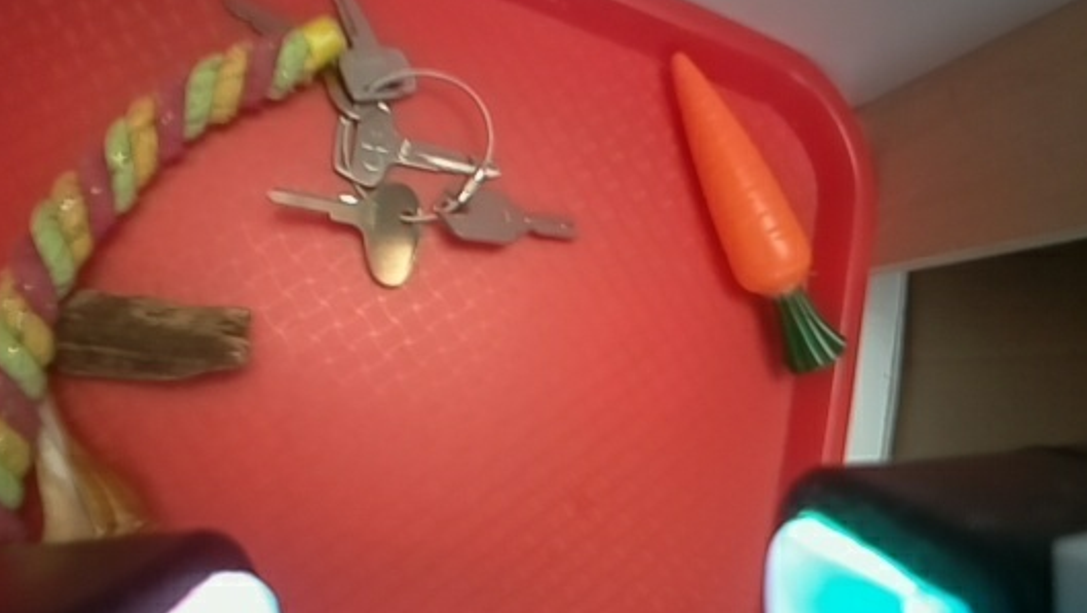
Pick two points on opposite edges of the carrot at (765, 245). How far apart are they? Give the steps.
True size ≈ 12.8 cm
Opposite edges: (684, 53), (818, 367)
Apparent size = sqrt((818 - 684)^2 + (367 - 53)^2) = 341 px
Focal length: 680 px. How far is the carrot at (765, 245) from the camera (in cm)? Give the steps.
Depth = focal length * true size / apparent size = 680 * 12.8 / 341 = 25.5 cm
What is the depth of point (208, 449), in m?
0.200
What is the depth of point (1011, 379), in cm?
24.8
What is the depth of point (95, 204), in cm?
18.3
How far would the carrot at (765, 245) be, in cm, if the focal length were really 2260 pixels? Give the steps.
Depth = focal length * true size / apparent size = 2260 * 12.8 / 341 = 84.8 cm
